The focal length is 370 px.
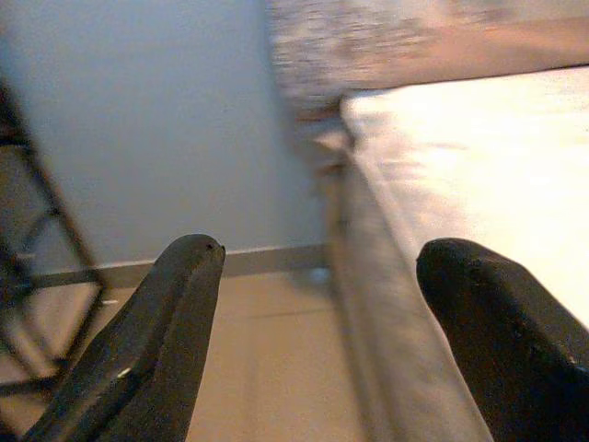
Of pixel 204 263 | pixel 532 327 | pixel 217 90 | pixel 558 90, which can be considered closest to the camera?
pixel 532 327

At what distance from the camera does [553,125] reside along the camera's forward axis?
18.37 inches

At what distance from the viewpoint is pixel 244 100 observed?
0.91 metres

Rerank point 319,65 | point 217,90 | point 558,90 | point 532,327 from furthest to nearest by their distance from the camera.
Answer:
point 217,90, point 319,65, point 558,90, point 532,327

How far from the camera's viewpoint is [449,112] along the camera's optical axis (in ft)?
1.79

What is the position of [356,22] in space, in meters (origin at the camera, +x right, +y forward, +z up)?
(0.104, 0.627, 0.327)

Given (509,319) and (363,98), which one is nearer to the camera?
(509,319)

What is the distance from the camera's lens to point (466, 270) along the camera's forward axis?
82 millimetres

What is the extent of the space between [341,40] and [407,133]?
0.22 m

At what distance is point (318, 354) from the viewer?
88.2 cm

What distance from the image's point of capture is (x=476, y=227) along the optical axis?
34.3 centimetres

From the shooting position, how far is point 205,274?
87mm

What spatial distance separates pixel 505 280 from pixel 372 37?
644 mm

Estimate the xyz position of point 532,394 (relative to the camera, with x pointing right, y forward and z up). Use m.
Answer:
(0.041, 0.064, -0.030)

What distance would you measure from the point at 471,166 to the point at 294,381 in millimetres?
632

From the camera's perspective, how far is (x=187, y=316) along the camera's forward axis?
0.07 meters

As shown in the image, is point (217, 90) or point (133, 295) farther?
point (217, 90)

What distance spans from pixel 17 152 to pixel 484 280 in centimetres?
113.0

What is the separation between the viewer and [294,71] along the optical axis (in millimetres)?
674

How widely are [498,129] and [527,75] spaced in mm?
221

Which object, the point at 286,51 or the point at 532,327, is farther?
the point at 286,51

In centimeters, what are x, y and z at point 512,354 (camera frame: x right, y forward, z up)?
(4.0, 6.8, -2.5)

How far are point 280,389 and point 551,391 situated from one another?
856mm
